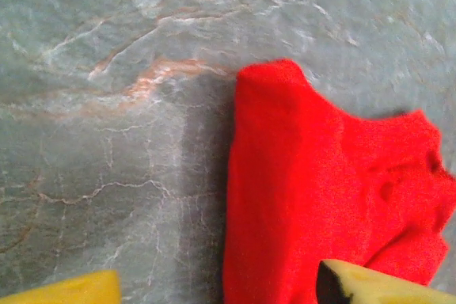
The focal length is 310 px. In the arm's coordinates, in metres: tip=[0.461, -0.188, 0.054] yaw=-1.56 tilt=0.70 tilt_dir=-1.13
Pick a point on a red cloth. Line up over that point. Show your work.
Red cloth: pixel (326, 184)
Spot straight below the gripper: (159, 236)
Gap right in the picture ≈ 0.053 m
Gap up in the picture ≈ 0.019 m
Picture right, in the arm's axes = (cos(yaw), sin(yaw)) = (cos(-1.56), sin(-1.56)) = (0.011, -1.000)
Picture up, in the arm's axes = (-sin(yaw), cos(yaw)) = (1.000, 0.011)
Move = gap right × picture right + gap up × picture up = 0.053 × (0.011, -1.000) + 0.019 × (1.000, 0.011) = (0.020, -0.053) m
Target = tip + move = (0.461, -0.188) + (0.020, -0.053) = (0.481, -0.241) m
Distance to move = √(0.020² + (-0.053)²) = 0.057 m
Already lined up (within 0.02 m)? 0.057 ≥ 0.02, so no
